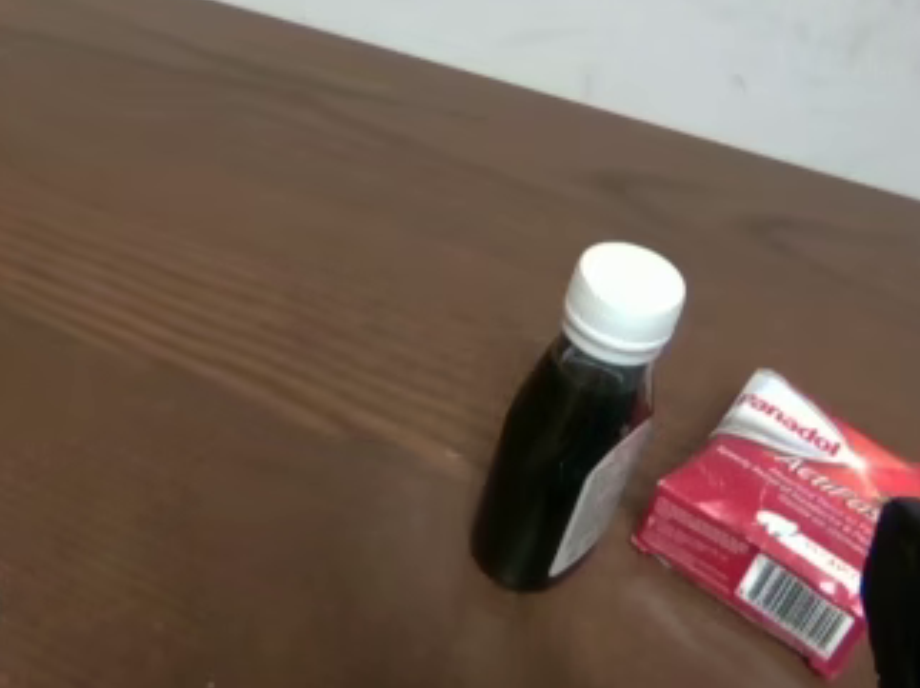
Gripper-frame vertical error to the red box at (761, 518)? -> 13.5 cm down
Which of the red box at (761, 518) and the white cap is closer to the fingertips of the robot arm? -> white cap
